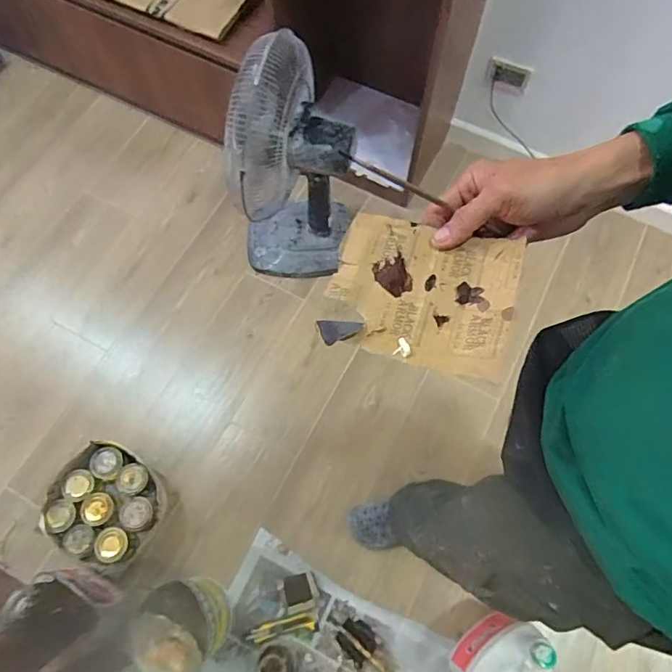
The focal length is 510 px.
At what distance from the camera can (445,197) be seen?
1.305 feet

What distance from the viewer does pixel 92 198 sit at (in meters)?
1.608

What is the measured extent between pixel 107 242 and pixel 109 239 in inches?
0.64

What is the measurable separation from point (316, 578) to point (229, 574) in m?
0.201

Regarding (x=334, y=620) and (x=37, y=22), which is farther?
(x=37, y=22)

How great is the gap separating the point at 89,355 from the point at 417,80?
1.282m

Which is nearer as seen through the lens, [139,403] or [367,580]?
[367,580]

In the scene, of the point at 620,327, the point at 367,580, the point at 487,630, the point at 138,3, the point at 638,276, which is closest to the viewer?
the point at 620,327

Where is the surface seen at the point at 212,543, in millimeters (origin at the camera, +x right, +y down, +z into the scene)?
(-291, 488, 1198)

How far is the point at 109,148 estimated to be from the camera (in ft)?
5.416

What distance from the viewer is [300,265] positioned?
145.3cm

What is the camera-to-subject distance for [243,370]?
1387 millimetres

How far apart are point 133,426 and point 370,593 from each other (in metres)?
0.705

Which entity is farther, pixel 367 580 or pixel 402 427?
pixel 402 427

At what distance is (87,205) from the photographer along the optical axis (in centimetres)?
159.5

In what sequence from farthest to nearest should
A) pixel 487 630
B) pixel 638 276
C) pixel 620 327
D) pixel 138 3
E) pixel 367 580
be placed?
pixel 638 276 > pixel 138 3 > pixel 367 580 > pixel 487 630 > pixel 620 327

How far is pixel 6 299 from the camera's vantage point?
1452mm

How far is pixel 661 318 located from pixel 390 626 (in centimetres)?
105.7

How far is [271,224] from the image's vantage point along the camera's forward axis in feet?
4.798

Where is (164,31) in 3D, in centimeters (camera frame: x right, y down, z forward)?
(-43.3, -76.8, 127.1)

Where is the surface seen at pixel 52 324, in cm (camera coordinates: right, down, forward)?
(-78.7, -3.4, 141.2)

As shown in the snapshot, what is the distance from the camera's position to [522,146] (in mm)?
1633

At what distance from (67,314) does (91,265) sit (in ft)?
0.554
